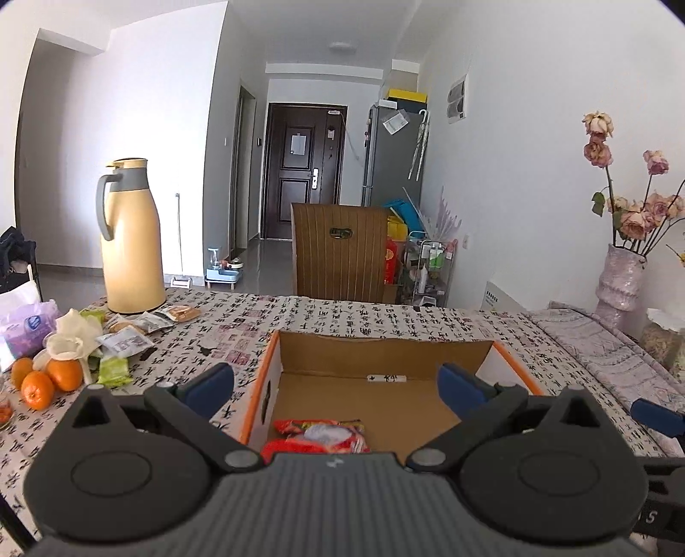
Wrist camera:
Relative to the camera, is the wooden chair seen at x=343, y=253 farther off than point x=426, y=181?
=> No
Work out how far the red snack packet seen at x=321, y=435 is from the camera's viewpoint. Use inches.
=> 9.2in
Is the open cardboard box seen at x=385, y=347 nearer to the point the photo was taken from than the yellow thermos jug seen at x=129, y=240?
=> Yes
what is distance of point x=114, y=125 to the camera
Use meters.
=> 2.212m
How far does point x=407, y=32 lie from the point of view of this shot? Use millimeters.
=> 2352mm
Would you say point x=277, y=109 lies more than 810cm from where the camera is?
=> No
